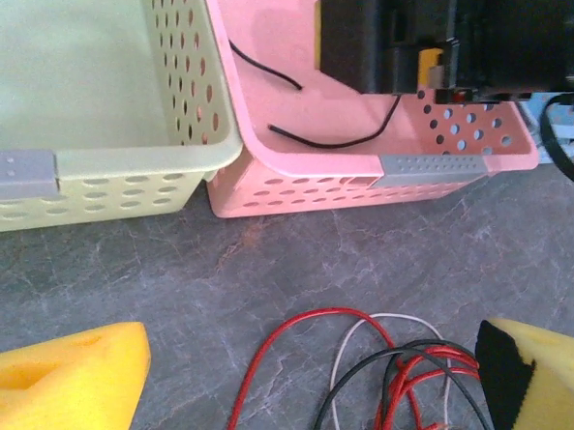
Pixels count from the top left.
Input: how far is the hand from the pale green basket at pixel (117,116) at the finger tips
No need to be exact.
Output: 7 inches
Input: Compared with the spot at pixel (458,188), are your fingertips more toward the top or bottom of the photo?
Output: bottom
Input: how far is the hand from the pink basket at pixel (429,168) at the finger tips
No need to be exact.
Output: 5 inches
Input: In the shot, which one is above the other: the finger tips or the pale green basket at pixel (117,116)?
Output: the pale green basket at pixel (117,116)
